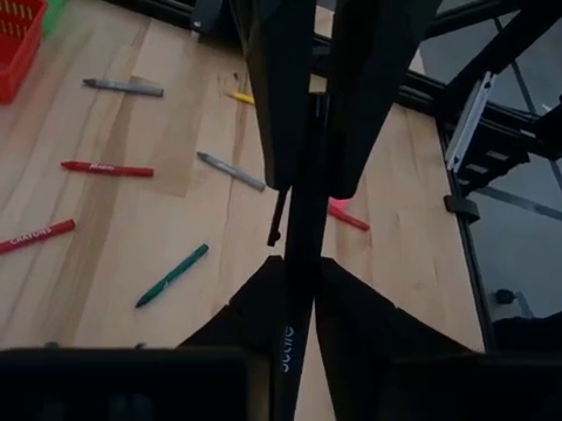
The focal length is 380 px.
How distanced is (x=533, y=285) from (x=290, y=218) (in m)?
2.149

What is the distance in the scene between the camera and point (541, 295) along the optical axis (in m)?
1.829

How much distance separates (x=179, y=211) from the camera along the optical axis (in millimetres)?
393

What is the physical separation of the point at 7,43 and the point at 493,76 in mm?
641

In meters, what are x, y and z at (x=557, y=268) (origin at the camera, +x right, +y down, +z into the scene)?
(1.432, 0.300, 1.978)

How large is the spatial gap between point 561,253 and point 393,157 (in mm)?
2025

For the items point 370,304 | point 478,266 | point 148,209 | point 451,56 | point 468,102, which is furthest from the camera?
point 451,56

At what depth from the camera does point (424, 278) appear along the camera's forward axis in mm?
478

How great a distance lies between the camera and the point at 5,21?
1.293 feet

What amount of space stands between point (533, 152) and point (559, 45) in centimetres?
366.9

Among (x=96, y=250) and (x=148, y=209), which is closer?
(x=96, y=250)

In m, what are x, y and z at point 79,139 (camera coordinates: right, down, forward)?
(-0.210, -0.074, 0.387)

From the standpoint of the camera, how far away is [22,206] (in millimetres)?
336

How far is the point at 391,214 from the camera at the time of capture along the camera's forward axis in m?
0.508

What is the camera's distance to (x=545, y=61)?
124.69 inches

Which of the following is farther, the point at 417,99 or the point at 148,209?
the point at 417,99

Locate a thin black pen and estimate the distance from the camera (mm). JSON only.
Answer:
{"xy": [300, 235], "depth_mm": 96}

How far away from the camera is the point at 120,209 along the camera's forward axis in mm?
369
